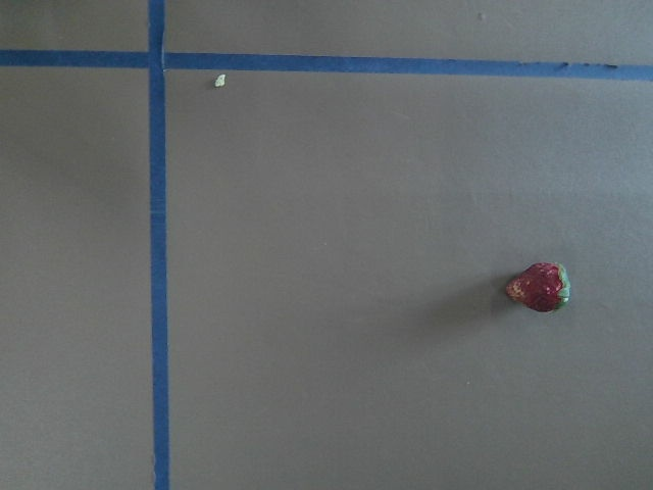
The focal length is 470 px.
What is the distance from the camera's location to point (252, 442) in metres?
0.314

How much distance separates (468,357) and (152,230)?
0.224 meters

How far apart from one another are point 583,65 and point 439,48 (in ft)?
0.323

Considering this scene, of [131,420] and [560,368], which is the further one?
[560,368]

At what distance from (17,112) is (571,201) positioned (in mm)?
359

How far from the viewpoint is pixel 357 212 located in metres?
0.309

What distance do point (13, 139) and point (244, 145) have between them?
5.51 inches

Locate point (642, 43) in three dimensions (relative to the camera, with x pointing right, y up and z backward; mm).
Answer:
(212, 138, -317)

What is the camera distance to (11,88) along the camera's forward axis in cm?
28.7

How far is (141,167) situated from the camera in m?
0.297

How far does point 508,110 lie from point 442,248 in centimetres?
10.1

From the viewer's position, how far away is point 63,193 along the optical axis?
29.4 centimetres

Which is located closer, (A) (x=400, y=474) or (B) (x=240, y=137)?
(B) (x=240, y=137)

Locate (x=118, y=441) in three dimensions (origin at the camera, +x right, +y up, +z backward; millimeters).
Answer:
(-135, -125, -307)

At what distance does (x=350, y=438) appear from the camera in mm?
319

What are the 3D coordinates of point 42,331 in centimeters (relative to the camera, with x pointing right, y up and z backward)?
(-17.9, -5.3, -29.8)

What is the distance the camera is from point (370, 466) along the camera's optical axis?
32.1 cm

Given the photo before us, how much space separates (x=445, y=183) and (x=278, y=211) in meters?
0.111

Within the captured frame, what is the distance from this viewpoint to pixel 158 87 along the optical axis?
294 mm

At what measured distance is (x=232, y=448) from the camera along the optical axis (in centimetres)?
31.3

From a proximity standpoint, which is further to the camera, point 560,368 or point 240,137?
point 560,368
